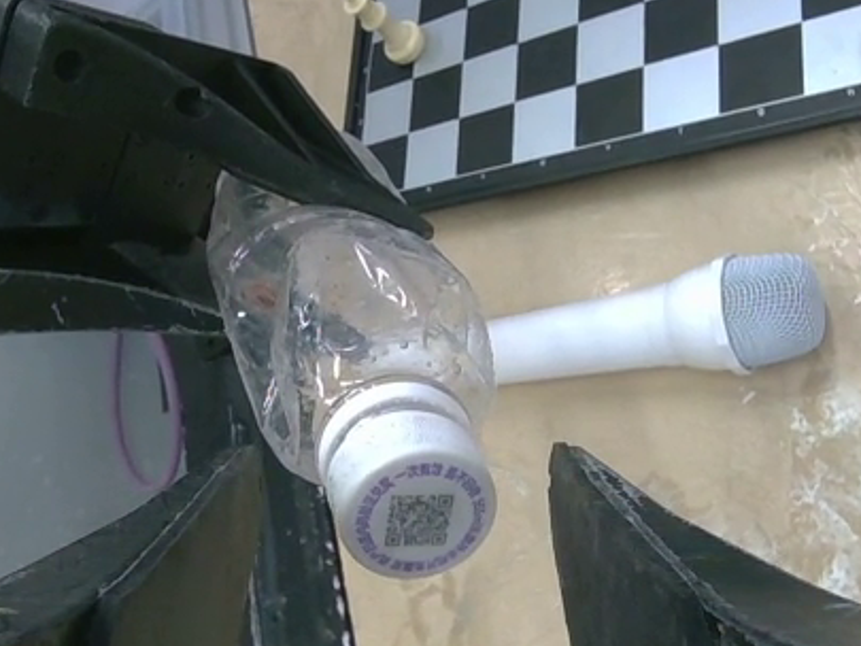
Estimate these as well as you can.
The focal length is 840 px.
Input: How much lateral travel brings the tool tip in line with the white microphone?
[A] 130 millimeters left
[B] 130 millimeters right
Output: [B]
Input: Nearer to the end effector: the bottle or the chessboard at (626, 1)?
[A] the bottle
[B] the chessboard
Output: [A]
Input: Under 20 millimeters from my fingertips to the white cap?
[A] No
[B] Yes
Output: [B]
Input: What's the remaining forward stroke to the white microphone?
[A] 286 millimeters
[B] 138 millimeters
[C] 199 millimeters
[D] 411 millimeters
Output: [B]
